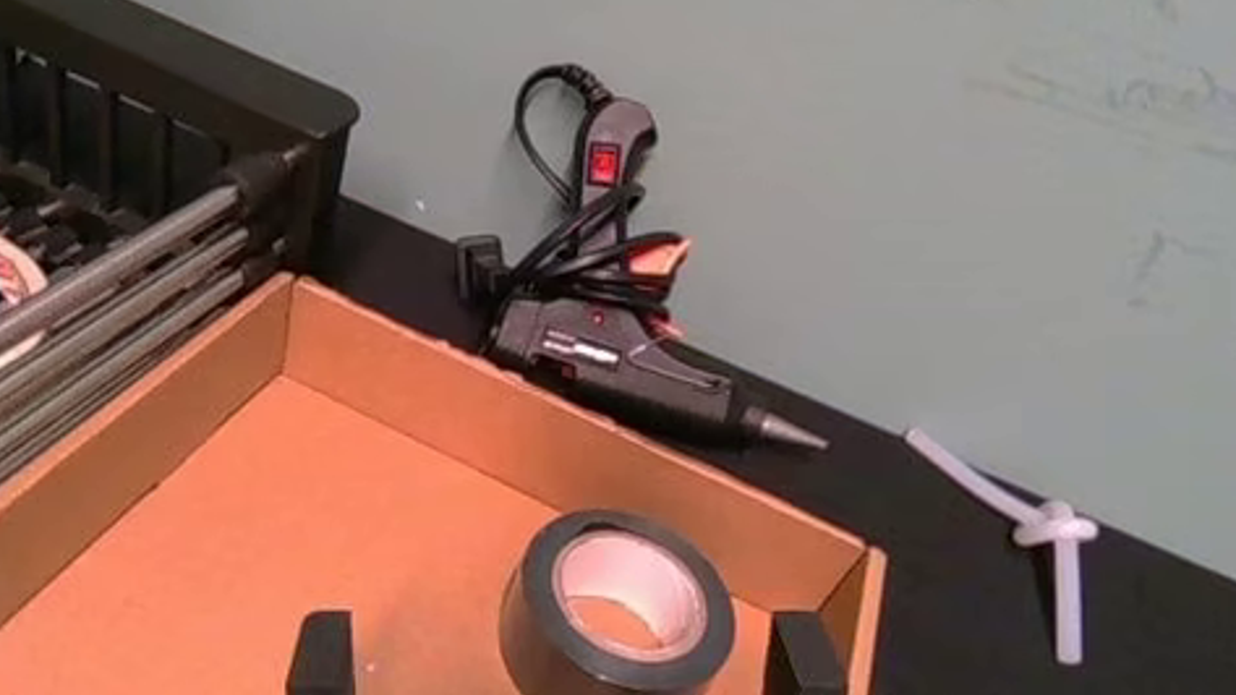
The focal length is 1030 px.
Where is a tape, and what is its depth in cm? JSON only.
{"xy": [615, 685], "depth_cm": 25.0}
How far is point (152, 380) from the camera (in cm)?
27.3
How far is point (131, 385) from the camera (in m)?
0.276
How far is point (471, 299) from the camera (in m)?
0.398
